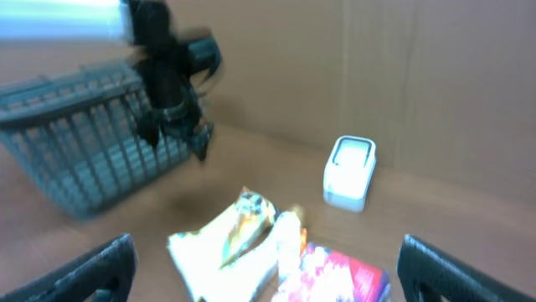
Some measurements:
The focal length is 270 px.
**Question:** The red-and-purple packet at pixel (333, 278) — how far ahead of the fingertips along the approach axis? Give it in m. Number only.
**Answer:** 0.192

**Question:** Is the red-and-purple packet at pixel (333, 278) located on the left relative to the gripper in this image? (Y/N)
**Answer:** N.

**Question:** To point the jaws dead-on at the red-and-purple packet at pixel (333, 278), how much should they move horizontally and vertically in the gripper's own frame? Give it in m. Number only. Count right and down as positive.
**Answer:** [0.092, 0.241]

